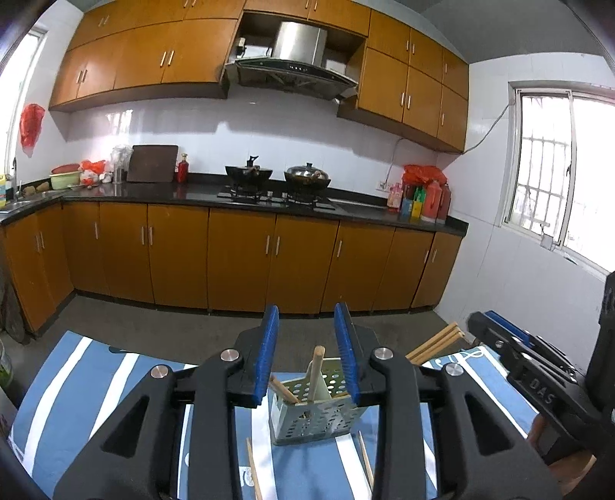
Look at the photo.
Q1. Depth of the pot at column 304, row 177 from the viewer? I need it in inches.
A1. 58 inches

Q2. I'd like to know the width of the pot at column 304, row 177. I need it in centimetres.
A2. 18 centimetres

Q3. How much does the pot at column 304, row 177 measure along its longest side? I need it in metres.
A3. 0.25 metres

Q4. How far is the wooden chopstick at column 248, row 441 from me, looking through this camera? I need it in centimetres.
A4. 26 centimetres

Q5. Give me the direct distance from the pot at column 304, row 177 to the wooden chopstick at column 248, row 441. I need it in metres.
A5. 1.41 metres

